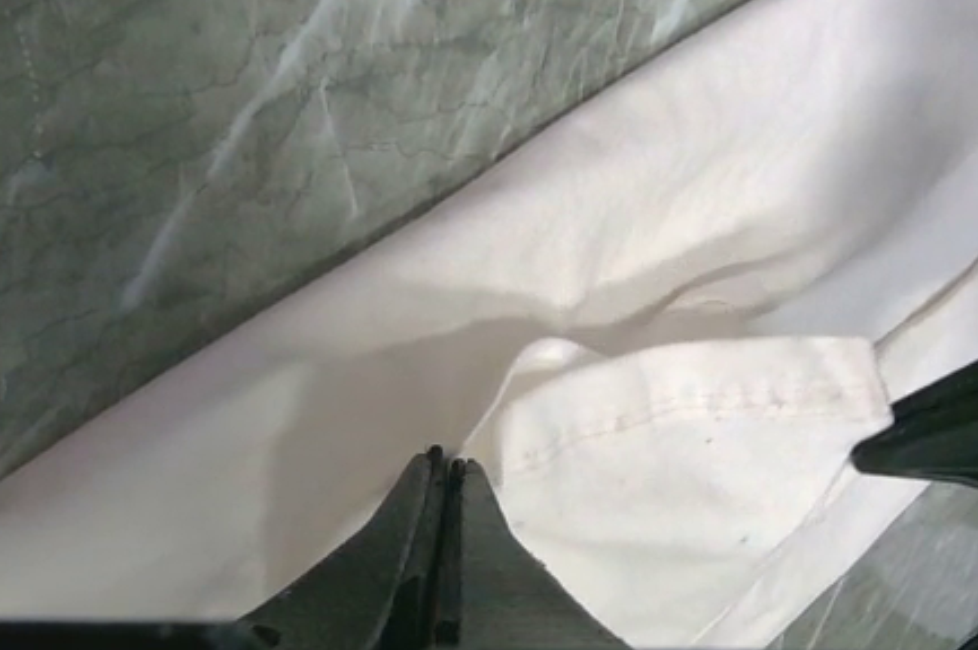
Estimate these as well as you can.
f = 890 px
### Does reaching the white cloth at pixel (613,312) mean moving the hand left or right? Reply in plain English.
The lateral correction needed for the white cloth is to the right.

### Robot, how far forward along the tool axis is the white cloth from your fingertips (inches)? Reply in plain English.
Looking down the gripper's axis, the fingertips are behind the white cloth by 3.3 inches.

